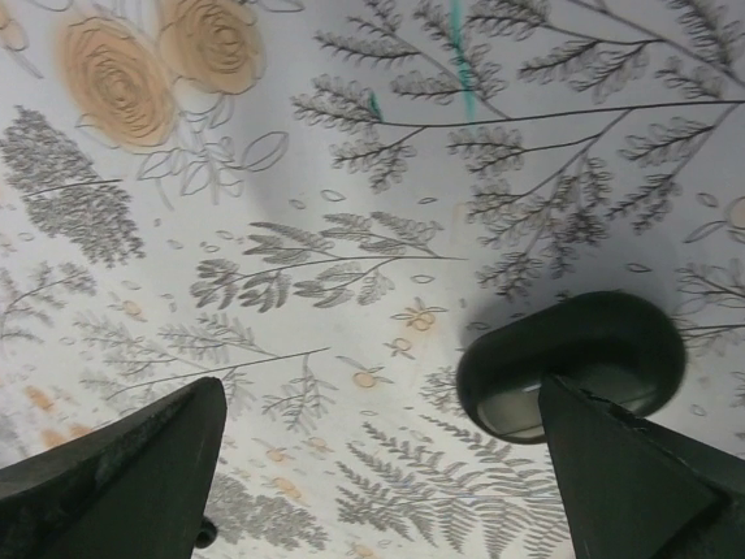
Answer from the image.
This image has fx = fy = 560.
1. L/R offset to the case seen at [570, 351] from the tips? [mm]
Right 49 mm
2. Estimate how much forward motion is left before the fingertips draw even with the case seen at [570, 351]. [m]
0.007 m
